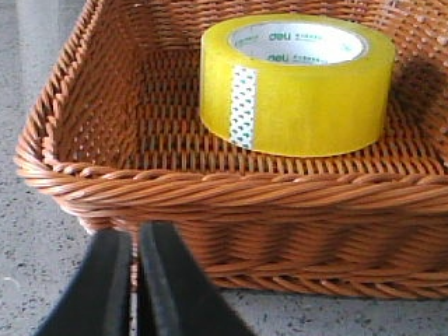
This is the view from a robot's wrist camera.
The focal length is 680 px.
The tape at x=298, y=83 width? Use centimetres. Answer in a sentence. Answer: The real width of the tape at x=298, y=83 is roughly 10.7 cm.
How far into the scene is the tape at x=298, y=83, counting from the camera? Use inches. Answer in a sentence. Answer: Measured from the camera, the tape at x=298, y=83 is 14.3 in away.
